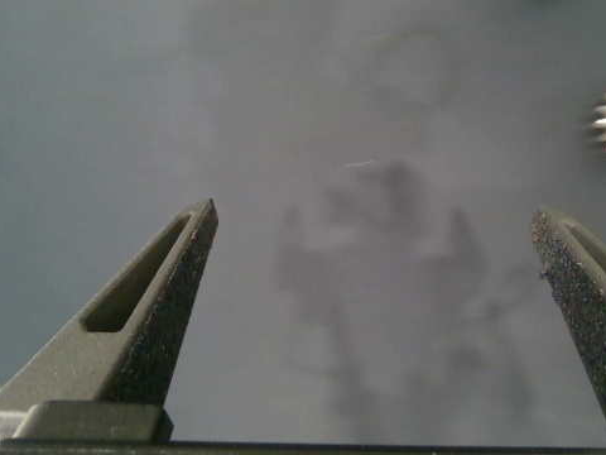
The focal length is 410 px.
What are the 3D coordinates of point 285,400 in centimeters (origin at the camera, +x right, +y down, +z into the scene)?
(-1.1, 12.0, 28.8)

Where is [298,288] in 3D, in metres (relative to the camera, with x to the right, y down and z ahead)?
(-0.002, 0.041, 0.276)

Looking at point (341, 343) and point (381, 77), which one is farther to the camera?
point (341, 343)

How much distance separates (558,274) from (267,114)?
0.660ft

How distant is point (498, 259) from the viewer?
256 millimetres

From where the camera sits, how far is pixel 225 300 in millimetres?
283

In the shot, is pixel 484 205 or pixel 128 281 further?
pixel 484 205

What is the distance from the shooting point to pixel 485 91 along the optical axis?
0.242 metres

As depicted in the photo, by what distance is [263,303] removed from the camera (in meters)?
0.280

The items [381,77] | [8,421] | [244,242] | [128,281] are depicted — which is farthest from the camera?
[244,242]

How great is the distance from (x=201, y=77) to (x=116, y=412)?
236mm

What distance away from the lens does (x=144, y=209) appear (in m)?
0.281

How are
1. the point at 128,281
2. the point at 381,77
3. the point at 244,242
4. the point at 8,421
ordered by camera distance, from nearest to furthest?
the point at 8,421, the point at 128,281, the point at 381,77, the point at 244,242

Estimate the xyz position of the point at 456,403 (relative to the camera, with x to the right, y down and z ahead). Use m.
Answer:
(0.106, 0.121, 0.272)

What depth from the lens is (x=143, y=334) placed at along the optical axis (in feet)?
0.266

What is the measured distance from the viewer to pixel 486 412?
0.270 m

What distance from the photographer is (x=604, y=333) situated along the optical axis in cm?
8.2

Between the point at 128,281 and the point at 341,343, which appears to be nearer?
the point at 128,281

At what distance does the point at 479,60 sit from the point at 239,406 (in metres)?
0.279

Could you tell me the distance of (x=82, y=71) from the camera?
272 millimetres

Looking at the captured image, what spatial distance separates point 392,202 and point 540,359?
0.480ft

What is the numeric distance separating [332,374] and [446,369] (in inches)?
3.05
